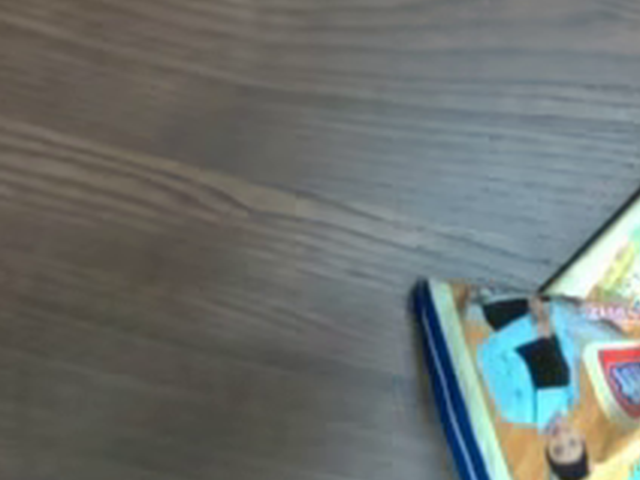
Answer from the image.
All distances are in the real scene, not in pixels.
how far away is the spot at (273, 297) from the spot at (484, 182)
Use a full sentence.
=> The straight-line distance between the spot at (484, 182) and the spot at (273, 297) is 110 mm.
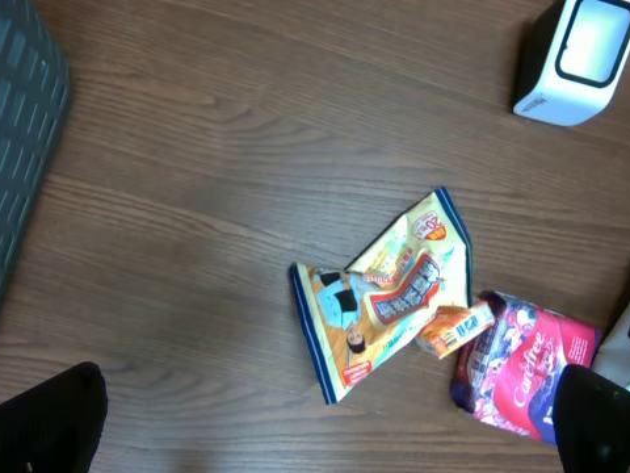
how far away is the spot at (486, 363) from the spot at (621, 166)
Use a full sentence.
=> The straight-line distance between the spot at (621, 166) and the spot at (486, 363) is 315 mm.
